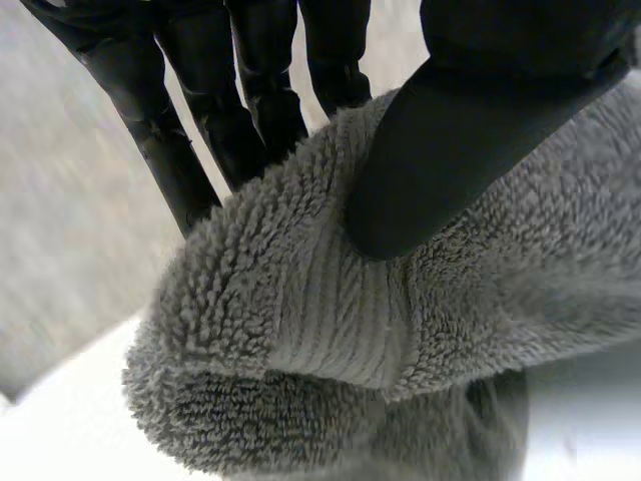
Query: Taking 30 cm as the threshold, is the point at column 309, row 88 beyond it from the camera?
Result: yes
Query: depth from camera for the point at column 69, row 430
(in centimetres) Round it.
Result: About 38 cm.
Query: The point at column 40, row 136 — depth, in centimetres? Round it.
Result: That's 50 cm.
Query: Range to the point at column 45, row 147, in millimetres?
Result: Depth: 502 mm.
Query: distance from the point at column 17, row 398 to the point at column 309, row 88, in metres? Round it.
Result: Best guess: 0.61 m.
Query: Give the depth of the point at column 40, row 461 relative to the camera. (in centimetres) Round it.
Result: Looks like 36 cm.
